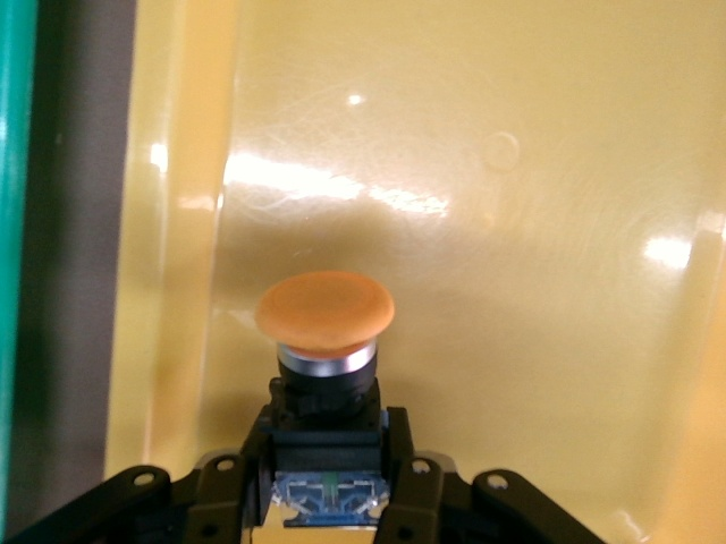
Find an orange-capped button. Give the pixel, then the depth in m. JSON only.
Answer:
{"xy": [324, 339], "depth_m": 0.118}

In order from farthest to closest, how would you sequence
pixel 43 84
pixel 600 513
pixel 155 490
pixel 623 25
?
pixel 600 513
pixel 623 25
pixel 43 84
pixel 155 490

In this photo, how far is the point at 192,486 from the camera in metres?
0.12

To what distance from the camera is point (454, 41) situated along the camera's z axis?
17.1 centimetres

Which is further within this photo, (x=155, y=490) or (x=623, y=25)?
(x=623, y=25)

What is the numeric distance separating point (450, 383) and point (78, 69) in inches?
7.48

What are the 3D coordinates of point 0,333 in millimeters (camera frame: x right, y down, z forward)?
(-123, 20, 147)

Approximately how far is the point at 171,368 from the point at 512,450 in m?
0.15

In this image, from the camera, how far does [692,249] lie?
19.2 cm

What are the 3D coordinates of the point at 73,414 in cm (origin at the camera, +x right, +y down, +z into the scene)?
(-11.9, 5.7, 17.6)

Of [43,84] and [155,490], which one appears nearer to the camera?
[155,490]

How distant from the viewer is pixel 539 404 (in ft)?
0.64

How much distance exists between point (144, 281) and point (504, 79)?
0.511 feet

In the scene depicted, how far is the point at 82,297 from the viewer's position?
171 mm

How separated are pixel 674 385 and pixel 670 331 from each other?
0.03 m

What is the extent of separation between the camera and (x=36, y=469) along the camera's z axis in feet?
0.58

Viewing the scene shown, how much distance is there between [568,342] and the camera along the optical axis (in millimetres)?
192

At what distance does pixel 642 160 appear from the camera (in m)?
0.18
